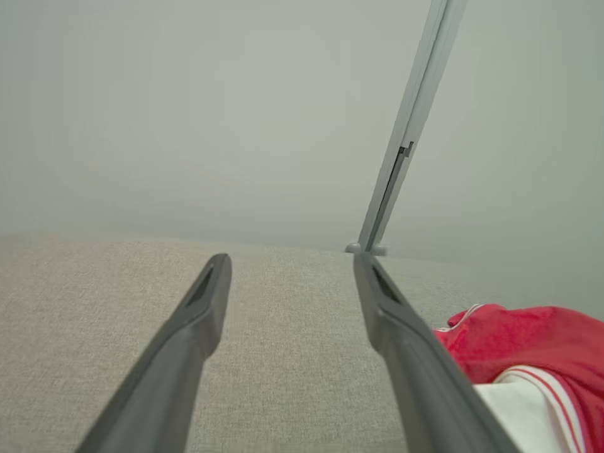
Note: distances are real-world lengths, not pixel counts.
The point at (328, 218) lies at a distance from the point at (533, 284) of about 16 inches.
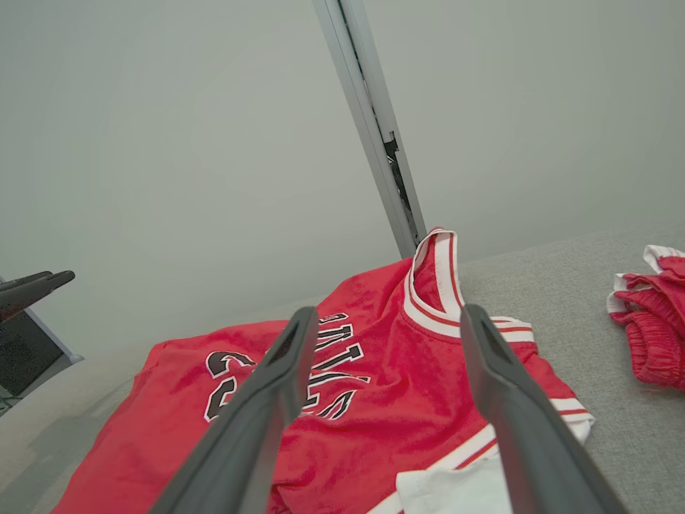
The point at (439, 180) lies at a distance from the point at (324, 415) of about 20 inches.
